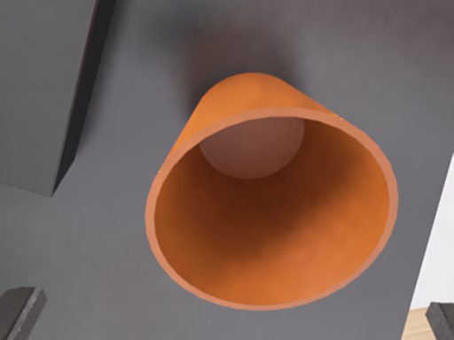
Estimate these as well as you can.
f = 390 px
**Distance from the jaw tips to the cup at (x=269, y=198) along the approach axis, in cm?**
10.4

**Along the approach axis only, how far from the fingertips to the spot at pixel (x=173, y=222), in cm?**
5.9

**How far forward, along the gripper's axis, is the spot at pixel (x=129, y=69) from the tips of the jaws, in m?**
0.124

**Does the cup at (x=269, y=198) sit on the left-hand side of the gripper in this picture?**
no

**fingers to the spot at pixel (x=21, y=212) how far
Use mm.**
186

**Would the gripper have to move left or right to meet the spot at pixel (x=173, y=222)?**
left

